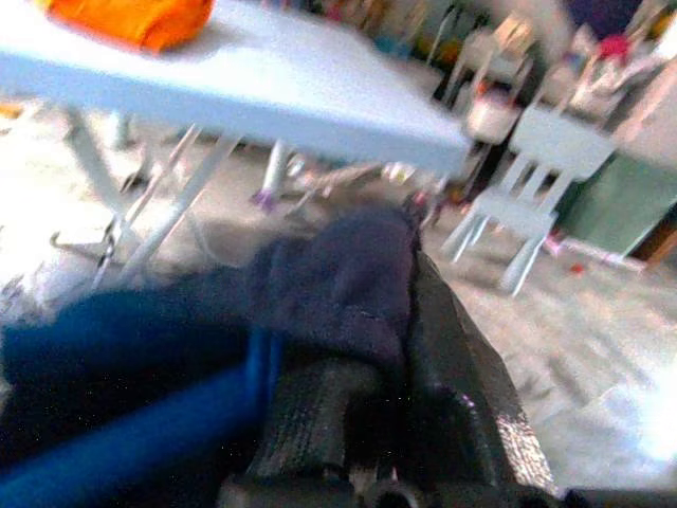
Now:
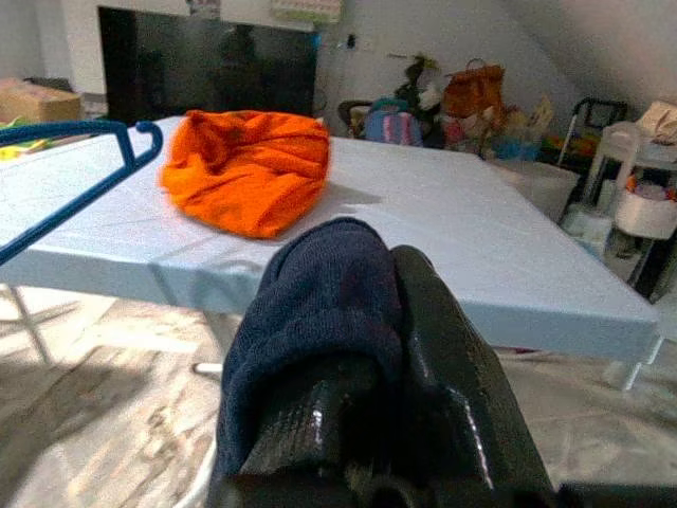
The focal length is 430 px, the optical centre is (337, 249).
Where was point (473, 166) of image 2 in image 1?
[348, 40]
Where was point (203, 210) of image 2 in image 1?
[75, 16]
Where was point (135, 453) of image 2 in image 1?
out of view
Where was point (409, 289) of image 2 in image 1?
on the gripper
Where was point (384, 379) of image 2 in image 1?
on the gripper
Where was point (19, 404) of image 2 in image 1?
out of view
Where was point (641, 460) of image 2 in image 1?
hidden
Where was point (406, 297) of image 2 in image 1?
on the gripper
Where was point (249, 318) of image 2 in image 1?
on the gripper
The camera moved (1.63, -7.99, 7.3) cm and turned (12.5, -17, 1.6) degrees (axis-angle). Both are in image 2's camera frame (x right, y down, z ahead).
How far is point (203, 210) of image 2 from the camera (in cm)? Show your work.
Match in image 1: (75, 16)
Lens distortion: small
Without the rotation = (75, 16) rotated by (-12.5, 17, -1.6) degrees = (236, 149)
Parallax in y = 149 − 210 = -61 px
Pixels from centre = 149 − 249 = -100 px
Depth = (focal length × move down − pixels from centre × move ahead) / parallax = (430 × (-7.99) − (-100) × 7.3) / (-61) = (-3435.7 − (-730)) / (-61) = -2705.7 / (-61) = 44.4 cm
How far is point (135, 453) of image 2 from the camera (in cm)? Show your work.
Match in image 1: out of view, so can't triangulate
Depth by eye ≈ 100.4 cm
